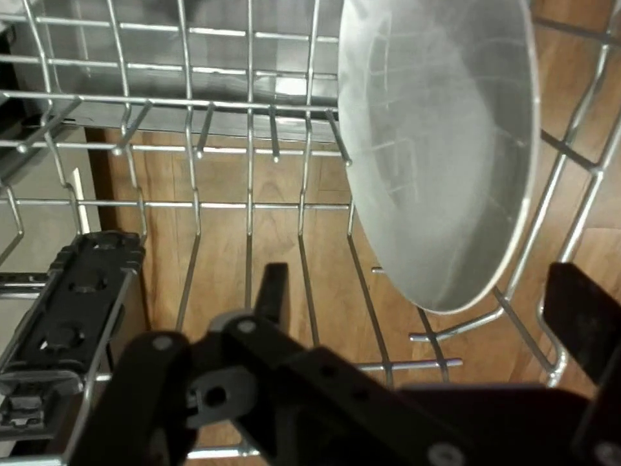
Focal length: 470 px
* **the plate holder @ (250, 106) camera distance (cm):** 33.3
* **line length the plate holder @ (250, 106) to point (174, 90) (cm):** 5.8
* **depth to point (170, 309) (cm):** 119.6
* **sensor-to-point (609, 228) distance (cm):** 109.9
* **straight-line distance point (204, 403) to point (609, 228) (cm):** 123.0
